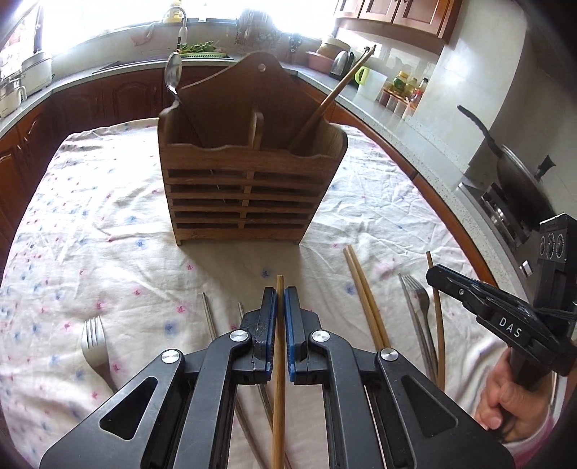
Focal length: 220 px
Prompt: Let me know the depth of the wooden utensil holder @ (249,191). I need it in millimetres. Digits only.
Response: 184

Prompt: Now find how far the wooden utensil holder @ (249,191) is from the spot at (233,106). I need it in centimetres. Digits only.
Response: 8.1

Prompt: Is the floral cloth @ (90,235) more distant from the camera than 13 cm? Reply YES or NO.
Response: YES

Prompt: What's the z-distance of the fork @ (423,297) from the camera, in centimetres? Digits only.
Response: 24.6

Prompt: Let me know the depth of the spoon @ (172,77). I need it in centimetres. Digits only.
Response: 13.7

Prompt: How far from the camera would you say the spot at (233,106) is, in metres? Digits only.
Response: 0.175

